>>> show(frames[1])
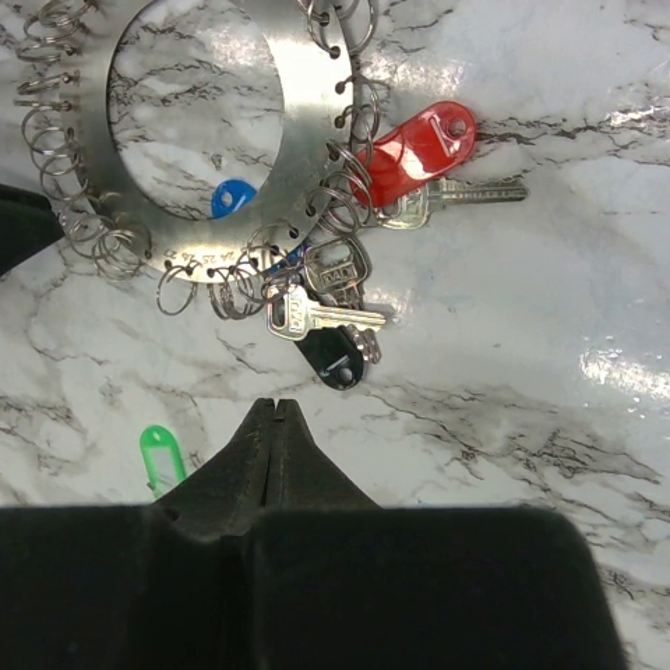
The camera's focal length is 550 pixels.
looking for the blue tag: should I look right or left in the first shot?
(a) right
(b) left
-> (b) left
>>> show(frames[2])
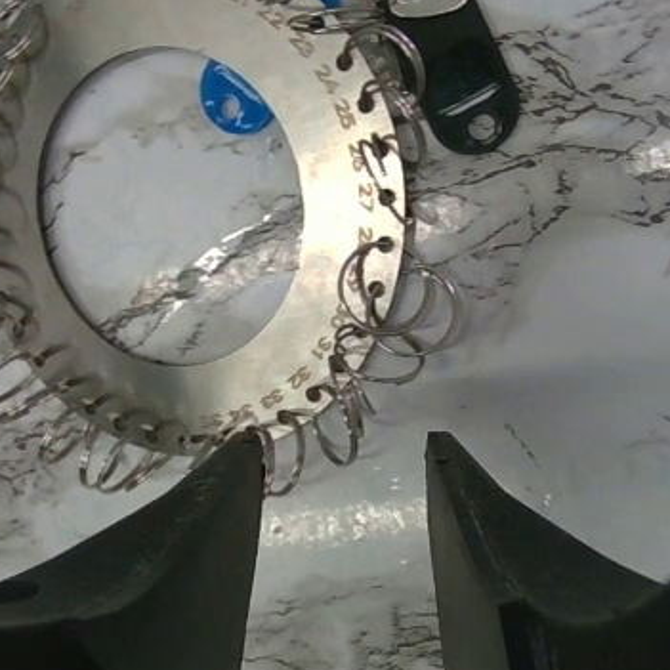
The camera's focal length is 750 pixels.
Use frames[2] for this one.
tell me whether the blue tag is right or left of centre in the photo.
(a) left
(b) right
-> (a) left
